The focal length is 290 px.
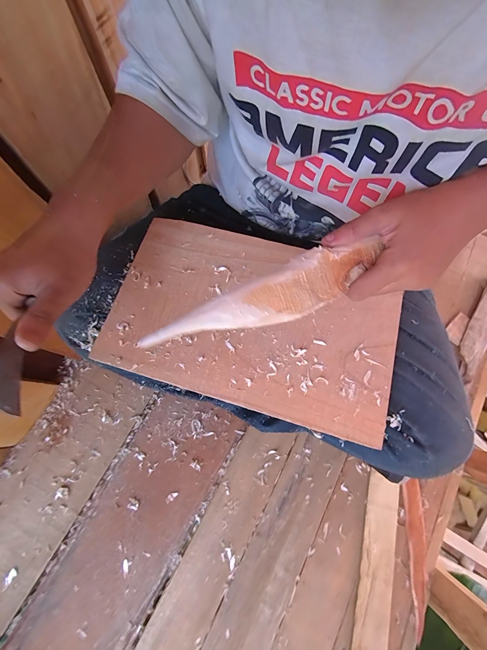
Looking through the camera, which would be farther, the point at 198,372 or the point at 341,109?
the point at 198,372

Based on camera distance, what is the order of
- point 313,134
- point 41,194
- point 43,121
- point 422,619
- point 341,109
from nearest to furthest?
point 341,109 < point 313,134 < point 43,121 < point 41,194 < point 422,619

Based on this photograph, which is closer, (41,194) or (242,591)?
(41,194)

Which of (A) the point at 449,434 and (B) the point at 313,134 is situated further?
(A) the point at 449,434

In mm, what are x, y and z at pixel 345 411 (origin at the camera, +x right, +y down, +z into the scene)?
(106, 90, 300)

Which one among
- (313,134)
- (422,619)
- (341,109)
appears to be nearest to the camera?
(341,109)

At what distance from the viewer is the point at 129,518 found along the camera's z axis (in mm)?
478

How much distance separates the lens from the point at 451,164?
0.24 metres

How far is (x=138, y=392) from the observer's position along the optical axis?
52.8cm

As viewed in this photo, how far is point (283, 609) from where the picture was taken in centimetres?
44.9

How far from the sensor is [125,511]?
480mm

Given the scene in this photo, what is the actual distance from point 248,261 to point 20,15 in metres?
0.29

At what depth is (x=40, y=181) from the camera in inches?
12.43

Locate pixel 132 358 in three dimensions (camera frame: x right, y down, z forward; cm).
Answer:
(-12.6, 3.8, 32.4)

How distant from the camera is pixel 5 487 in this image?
480 mm

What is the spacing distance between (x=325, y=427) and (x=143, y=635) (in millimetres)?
452

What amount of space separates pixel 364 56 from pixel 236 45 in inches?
3.72

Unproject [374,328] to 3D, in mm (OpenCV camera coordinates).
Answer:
(150, 4, 327)

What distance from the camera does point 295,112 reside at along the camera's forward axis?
9.35 inches

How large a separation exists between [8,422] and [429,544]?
704 mm

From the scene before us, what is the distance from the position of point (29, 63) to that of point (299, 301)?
0.33 metres

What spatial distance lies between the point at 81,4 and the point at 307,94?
26.4cm

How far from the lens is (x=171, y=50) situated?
0.24 meters
